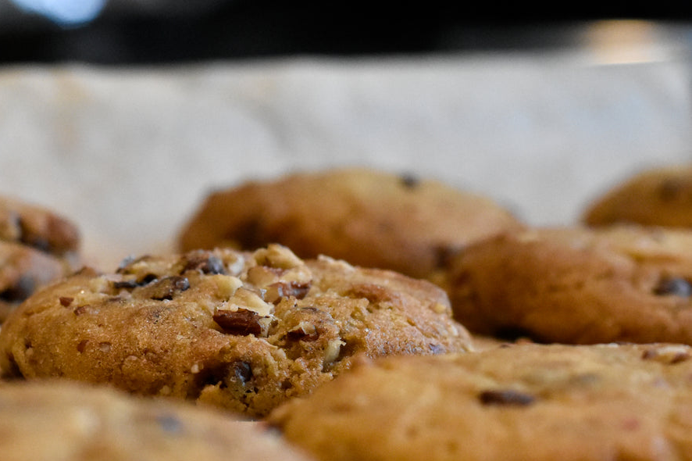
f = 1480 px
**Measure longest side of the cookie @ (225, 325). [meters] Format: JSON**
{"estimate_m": 0.068}

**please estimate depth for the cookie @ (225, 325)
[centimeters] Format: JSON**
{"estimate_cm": 21.7}

